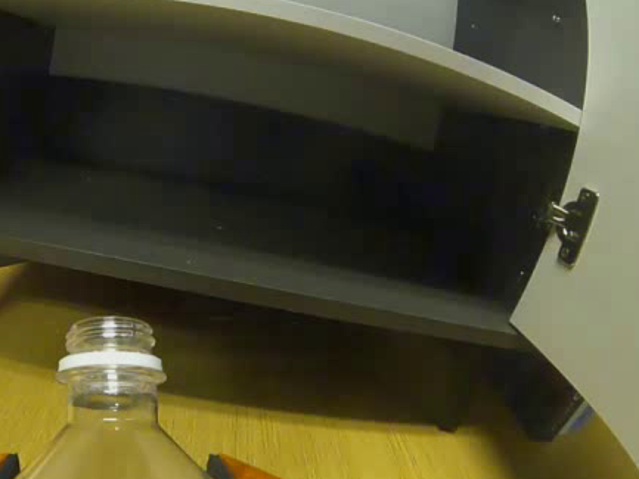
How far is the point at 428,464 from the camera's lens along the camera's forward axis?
35.7cm

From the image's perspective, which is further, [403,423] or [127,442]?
[403,423]

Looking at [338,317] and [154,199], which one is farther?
[154,199]

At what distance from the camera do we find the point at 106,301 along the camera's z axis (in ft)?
1.441

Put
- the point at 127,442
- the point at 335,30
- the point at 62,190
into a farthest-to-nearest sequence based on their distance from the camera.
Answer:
the point at 62,190 > the point at 335,30 > the point at 127,442

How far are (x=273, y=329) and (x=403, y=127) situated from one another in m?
0.302

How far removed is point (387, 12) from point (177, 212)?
0.394m

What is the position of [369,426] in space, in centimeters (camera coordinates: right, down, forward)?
(5.6, 17.7, 38.5)

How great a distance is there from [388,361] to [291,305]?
234mm

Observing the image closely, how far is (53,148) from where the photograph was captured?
0.486m

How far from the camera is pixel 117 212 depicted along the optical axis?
358 millimetres

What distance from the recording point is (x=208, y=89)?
499 millimetres

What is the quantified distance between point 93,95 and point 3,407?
401 mm

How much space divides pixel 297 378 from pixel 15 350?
256 millimetres

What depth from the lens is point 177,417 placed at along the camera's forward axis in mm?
321

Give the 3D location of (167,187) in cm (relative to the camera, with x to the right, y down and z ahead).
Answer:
(-15.4, -6.2, 46.7)

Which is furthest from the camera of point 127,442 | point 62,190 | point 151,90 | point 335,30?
point 151,90

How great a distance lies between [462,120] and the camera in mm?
507

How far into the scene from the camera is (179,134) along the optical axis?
1.693 ft

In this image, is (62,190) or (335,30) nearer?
(335,30)

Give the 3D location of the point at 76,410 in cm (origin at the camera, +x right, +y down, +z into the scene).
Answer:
(-6.1, 5.2, 10.4)

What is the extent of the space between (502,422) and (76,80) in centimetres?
63.5

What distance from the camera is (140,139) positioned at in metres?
0.510
